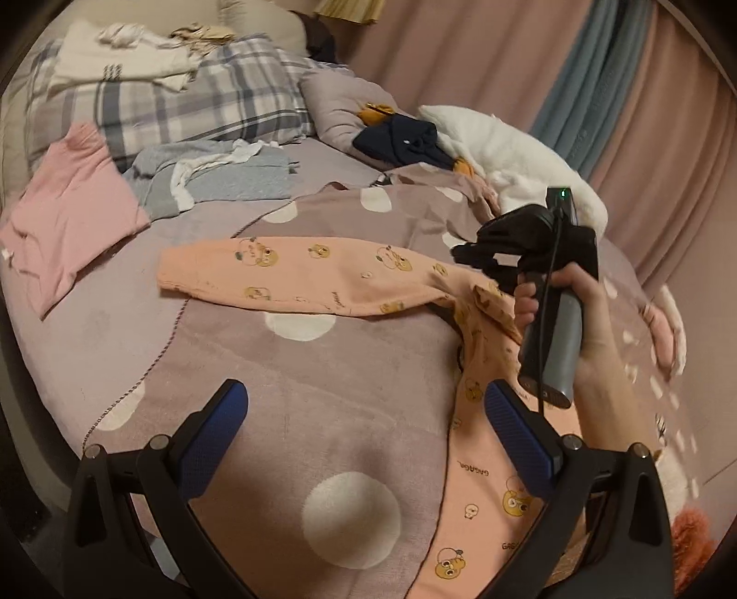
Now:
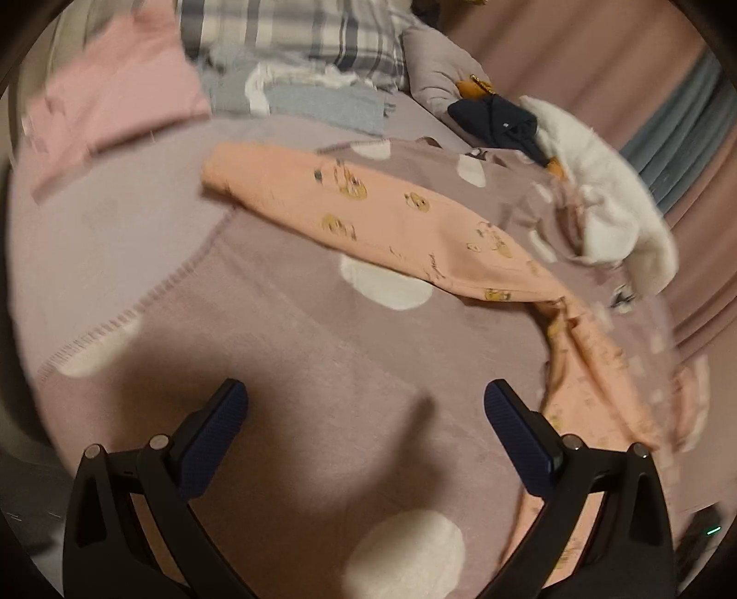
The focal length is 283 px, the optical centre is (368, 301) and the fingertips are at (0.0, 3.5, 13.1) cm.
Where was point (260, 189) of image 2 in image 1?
[198, 281]
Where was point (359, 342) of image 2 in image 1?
[281, 368]
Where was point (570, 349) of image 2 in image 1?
[483, 329]
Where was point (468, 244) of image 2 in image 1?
[362, 274]
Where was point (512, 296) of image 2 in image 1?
[405, 304]
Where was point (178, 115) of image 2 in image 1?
[127, 233]
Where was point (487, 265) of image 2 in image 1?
[379, 286]
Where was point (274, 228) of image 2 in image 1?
[214, 306]
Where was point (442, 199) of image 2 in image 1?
[342, 241]
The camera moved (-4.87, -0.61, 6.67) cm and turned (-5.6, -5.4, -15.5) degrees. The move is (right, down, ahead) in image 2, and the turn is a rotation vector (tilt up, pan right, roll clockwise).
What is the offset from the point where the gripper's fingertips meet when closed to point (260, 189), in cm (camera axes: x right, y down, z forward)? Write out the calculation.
Same point in image 1: (198, 281)
Lens distortion: large, but it mostly cancels out here
With the camera's turn undone = (198, 281) rotated by (5.6, 5.4, 15.5) degrees = (244, 215)
Disparity in y = 215 - 189 = 26 px
Pixels from centre = 215 - 301 = -86 px
Depth = (focal length * move down - pixels from centre * move ahead) / disparity = (283 * (-0.61) - (-86) * 6.67) / 26 = (-172.63 - (-573.62)) / 26 = 400.99 / 26 = 15.4 cm
Right of the camera ~ -6.6 cm
Down from the camera ~ -6.9 cm
From the fingertips = (right, down, depth) - fingertips = (-6.6, -6.9, 15.4) - (0.0, 3.5, 13.1) = (-6.6, -10.4, 2.3) cm
Between the fingers? no
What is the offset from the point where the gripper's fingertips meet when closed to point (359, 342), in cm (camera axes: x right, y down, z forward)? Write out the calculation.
Same point in image 1: (281, 368)
Lens distortion: too large to triangulate
Depth ~ 13.7 cm
Right of the camera = (x - centre x) * depth / focal length = (359 - 368) * 13.7 / 283 = -0.4 cm
Down from the camera = (y - centre y) * depth / focal length = (342 - 301) * 13.7 / 283 = 2.0 cm
From the fingertips = (right, down, depth) - fingertips = (-0.4, 2.0, 13.7) - (0.0, 3.5, 13.1) = (-0.4, -1.5, 0.6) cm
Between the fingers? maybe
